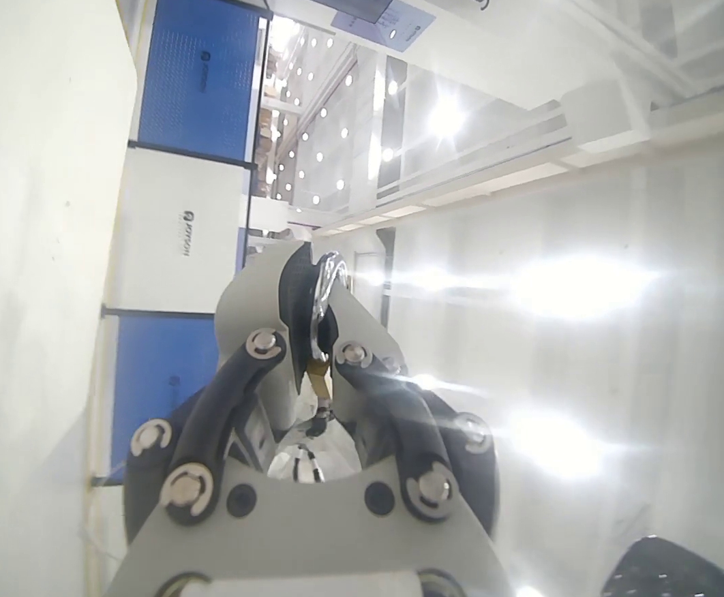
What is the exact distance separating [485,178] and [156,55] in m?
3.779

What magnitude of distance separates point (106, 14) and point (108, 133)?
0.152 metres

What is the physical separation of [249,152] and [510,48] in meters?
2.604

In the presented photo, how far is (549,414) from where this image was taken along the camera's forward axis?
4400mm

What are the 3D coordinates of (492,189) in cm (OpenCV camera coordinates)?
(174.0, -146.1, 446.1)

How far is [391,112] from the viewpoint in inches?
187.74

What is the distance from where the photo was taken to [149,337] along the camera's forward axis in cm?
256.5

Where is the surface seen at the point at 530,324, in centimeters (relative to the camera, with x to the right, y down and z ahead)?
(211.7, 31.8, 438.7)

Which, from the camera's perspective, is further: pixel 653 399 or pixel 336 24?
pixel 653 399

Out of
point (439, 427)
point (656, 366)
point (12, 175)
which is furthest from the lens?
point (656, 366)

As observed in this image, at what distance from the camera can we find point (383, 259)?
5400 mm

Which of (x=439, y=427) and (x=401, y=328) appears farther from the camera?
(x=401, y=328)

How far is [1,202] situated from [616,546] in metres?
6.102

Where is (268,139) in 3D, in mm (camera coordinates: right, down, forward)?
(-1696, -2910, 5615)

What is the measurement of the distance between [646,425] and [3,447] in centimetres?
546.9

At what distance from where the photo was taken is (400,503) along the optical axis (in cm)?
6.4

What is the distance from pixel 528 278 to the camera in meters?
4.378

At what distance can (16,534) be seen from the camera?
1.383 meters

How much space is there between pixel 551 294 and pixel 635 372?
4.221 ft

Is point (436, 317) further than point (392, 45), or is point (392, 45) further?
point (436, 317)

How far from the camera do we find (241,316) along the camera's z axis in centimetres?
10.3

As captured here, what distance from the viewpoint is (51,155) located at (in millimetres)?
259

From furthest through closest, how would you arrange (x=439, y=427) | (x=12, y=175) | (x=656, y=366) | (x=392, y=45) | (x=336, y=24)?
(x=656, y=366) > (x=392, y=45) > (x=336, y=24) > (x=12, y=175) > (x=439, y=427)
